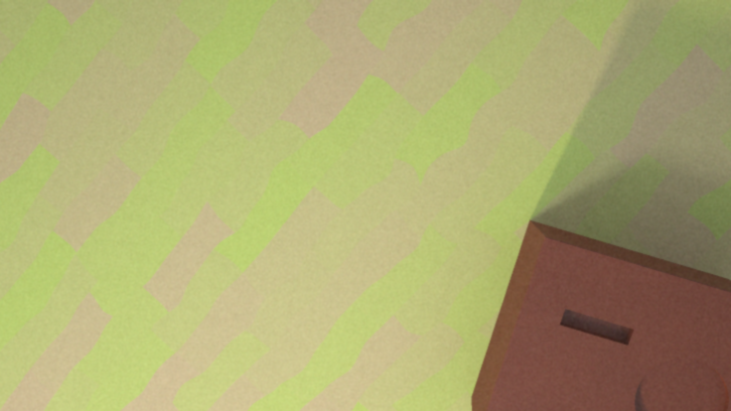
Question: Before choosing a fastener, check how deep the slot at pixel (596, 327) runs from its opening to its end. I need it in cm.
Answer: 0.6

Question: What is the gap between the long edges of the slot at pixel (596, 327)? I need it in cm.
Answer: 0.9

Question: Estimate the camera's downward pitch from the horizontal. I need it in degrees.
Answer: 79

